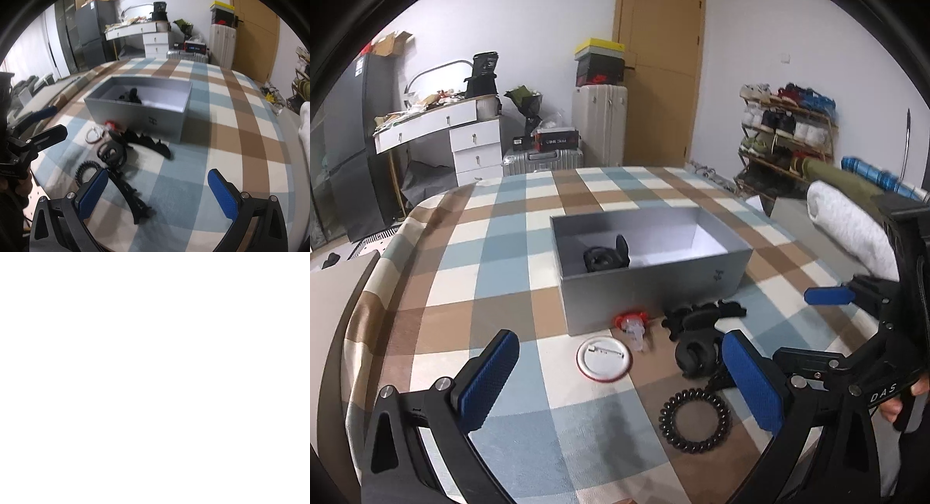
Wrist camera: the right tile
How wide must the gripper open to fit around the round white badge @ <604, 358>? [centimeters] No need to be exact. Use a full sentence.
The round white badge @ <604, 358> measures 4 cm across.

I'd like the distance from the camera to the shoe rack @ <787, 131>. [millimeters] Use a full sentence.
The estimated depth of the shoe rack @ <787, 131> from the camera is 972 mm.

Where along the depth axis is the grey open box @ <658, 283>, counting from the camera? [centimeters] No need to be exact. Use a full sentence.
The range from the camera to the grey open box @ <658, 283> is 19 cm.

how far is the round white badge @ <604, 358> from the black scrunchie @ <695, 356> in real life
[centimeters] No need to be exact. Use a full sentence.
The distance separating the black scrunchie @ <695, 356> and the round white badge @ <604, 358> is roughly 7 cm.

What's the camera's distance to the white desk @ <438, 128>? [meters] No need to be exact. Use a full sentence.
The range from the camera to the white desk @ <438, 128> is 0.97 m.

